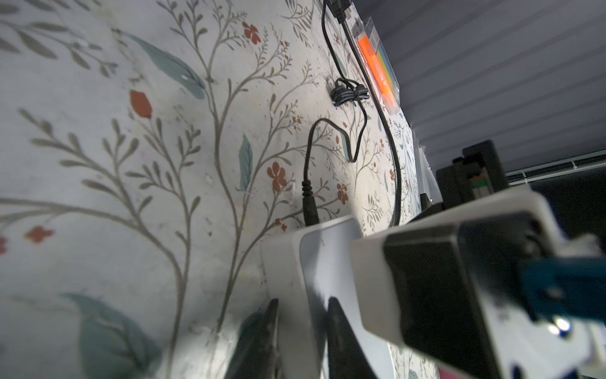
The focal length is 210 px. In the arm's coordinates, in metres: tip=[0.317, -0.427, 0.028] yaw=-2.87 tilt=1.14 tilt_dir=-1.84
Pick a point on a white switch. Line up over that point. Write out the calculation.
White switch: pixel (323, 253)
Where the gripper would land: (301, 312)
Gap right in the image ≈ 0.005 m
Gap up in the image ≈ 0.023 m
Image right, in the arm's axes = (cos(yaw), sin(yaw)) = (cos(-2.87), sin(-2.87)) = (-0.963, -0.268)
Image up, in the arm's axes = (-sin(yaw), cos(yaw)) = (0.268, -0.963)
Move = gap right * image right + gap up * image up = 0.005 * (-0.963, -0.268) + 0.023 * (0.268, -0.963) = (0.001, -0.023) m
Goal = tip + move = (0.317, -0.427) + (0.001, -0.023) = (0.318, -0.450) m
Distance to move = sqrt(0.001^2 + (-0.023)^2) = 0.023 m
Already lined up (within 0.02 m)? 0.023 >= 0.02, so no
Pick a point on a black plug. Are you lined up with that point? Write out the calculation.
Black plug: pixel (309, 210)
Where the gripper would land: (301, 312)
Gap right in the image ≈ 0.017 m
Gap up in the image ≈ 0.050 m
Image right, in the arm's axes = (cos(yaw), sin(yaw)) = (cos(-2.87), sin(-2.87)) = (-0.963, -0.268)
Image up, in the arm's axes = (-sin(yaw), cos(yaw)) = (0.268, -0.963)
Move = gap right * image right + gap up * image up = 0.017 * (-0.963, -0.268) + 0.050 * (0.268, -0.963) = (-0.003, -0.053) m
Goal = tip + move = (0.317, -0.427) + (-0.003, -0.053) = (0.314, -0.480) m
Distance to move = sqrt((-0.003)^2 + (-0.053)^2) = 0.053 m
Lined up (within 0.02 m)? 0.053 >= 0.02, so no
